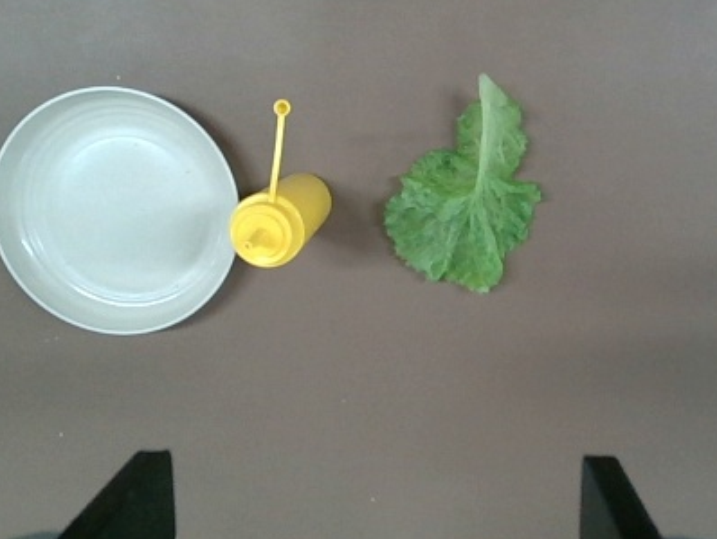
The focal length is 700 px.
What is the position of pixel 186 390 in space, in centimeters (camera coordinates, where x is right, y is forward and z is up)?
(-14.6, 62.5, -10.3)

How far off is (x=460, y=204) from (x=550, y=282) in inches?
4.21

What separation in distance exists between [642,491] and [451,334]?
226mm

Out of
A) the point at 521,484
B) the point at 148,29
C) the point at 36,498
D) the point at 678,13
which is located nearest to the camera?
the point at 678,13

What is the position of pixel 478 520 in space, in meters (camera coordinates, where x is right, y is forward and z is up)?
(0.108, 0.632, -0.223)

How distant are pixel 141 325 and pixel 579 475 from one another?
15.62 inches

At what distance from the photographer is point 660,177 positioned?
0.548 m

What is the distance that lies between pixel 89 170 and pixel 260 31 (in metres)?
0.179

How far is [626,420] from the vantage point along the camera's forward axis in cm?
59.8

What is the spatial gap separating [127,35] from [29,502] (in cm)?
41.7

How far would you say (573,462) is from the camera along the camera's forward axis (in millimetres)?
611

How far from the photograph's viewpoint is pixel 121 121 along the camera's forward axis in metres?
0.567

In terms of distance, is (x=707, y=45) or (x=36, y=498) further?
(x=36, y=498)

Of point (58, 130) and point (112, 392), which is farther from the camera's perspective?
point (112, 392)

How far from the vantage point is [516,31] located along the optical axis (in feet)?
1.744

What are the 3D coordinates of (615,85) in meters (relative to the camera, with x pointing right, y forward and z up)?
(0.206, 0.534, 0.148)

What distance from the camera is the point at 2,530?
67.1cm

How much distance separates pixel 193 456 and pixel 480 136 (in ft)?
1.222

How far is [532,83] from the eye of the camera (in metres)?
0.540

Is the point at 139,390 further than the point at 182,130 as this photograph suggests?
Yes

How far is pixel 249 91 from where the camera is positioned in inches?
22.09

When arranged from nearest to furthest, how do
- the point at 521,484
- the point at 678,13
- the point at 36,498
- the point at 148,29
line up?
the point at 678,13, the point at 148,29, the point at 521,484, the point at 36,498

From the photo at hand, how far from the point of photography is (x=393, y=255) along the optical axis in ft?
1.913
